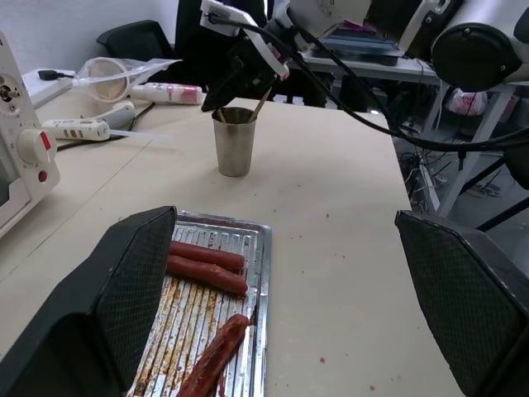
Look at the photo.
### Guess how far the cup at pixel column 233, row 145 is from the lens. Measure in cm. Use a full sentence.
From the lens, the cup at pixel column 233, row 145 is about 42.5 centimeters away.

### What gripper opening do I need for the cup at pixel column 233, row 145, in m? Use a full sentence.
The cup at pixel column 233, row 145 has a width of 0.050 meters.

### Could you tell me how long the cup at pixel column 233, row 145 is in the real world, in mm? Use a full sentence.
In the real world, the longest dimension of the cup at pixel column 233, row 145 is about 93 millimeters.

